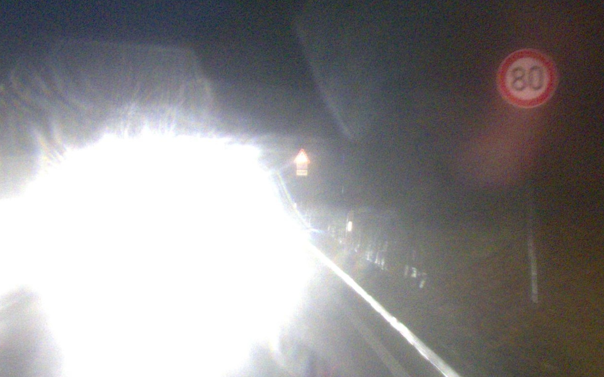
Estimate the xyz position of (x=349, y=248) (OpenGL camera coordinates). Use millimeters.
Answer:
(962, -1210, -34392)

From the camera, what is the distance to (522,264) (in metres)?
20.5

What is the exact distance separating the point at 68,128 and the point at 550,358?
5489cm

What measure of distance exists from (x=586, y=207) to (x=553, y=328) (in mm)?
5861

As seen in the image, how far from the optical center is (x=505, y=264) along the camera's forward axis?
20.8 metres

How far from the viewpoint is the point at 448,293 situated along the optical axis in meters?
20.6

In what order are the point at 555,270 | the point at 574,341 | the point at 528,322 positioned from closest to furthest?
the point at 574,341 → the point at 528,322 → the point at 555,270

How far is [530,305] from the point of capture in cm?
1740

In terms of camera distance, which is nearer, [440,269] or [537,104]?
[537,104]

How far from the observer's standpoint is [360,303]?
21.4 meters

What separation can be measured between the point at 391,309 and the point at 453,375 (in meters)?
6.45

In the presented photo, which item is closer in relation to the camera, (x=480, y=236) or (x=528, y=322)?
(x=528, y=322)

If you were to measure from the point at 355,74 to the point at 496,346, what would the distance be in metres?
3.40

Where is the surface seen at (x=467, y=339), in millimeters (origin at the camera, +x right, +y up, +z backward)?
(1559, -1412, -16005)

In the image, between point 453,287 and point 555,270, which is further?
point 453,287

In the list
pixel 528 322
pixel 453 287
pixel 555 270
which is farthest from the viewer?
pixel 453 287

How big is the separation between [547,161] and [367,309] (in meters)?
3.72

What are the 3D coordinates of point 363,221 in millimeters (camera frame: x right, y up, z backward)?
(1252, -665, -34726)

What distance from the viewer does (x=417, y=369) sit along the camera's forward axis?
45.9 ft

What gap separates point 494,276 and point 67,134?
48.2m

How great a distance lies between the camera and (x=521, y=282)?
64.7 feet

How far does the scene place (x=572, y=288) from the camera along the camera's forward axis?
17370mm

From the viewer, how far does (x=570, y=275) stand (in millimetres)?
18137
